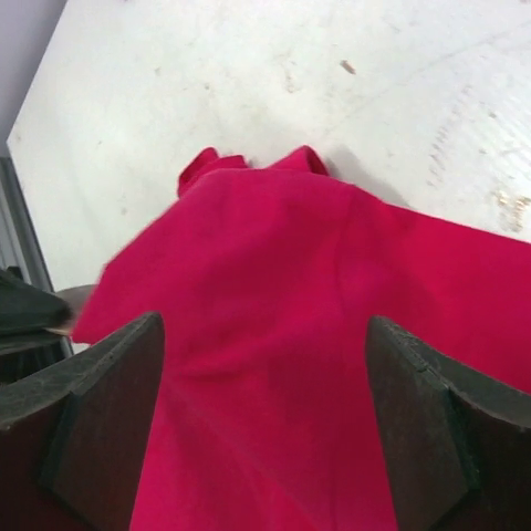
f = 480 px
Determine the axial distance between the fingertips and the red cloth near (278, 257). approx. 0.063 metres
